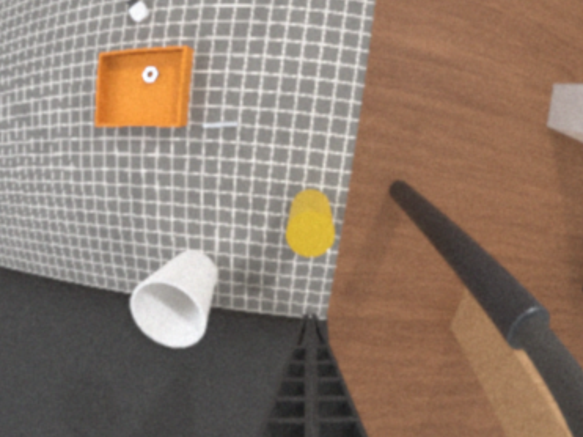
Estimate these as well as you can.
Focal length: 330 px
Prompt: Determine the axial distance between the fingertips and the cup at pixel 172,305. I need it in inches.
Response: roughly 7.5 in

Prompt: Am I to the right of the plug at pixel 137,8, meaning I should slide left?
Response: yep

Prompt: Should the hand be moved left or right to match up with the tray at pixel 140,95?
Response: left

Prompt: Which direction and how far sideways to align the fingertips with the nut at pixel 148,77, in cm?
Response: 18.7 cm left

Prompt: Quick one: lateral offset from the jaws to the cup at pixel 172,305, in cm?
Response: 17.7 cm left

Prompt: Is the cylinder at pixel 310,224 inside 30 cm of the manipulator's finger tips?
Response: yep

